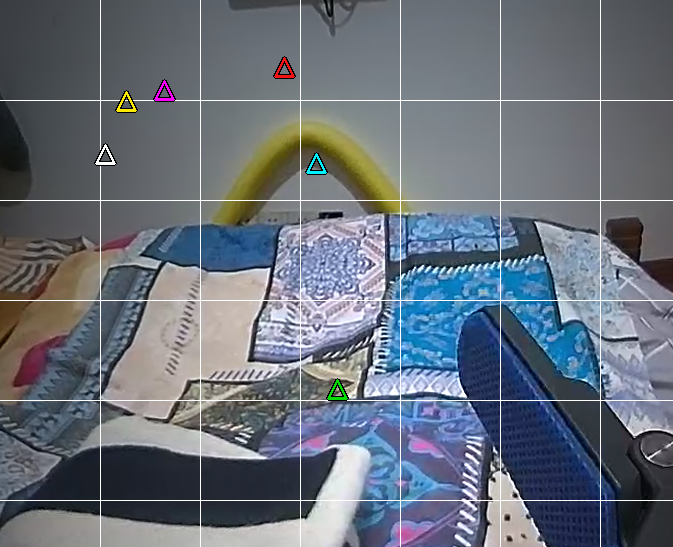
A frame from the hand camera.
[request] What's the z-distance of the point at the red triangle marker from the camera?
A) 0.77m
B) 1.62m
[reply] B) 1.62m
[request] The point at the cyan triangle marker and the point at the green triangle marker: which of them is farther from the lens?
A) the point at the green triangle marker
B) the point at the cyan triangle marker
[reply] B) the point at the cyan triangle marker
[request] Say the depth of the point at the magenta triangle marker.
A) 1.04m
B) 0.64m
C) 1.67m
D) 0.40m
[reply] C) 1.67m
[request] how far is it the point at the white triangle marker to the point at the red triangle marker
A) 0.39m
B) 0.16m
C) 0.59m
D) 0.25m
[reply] C) 0.59m
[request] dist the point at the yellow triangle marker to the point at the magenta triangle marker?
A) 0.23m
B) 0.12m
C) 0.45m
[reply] B) 0.12m
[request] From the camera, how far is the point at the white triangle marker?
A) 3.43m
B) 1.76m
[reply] B) 1.76m
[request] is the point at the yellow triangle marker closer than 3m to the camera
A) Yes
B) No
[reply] A) Yes
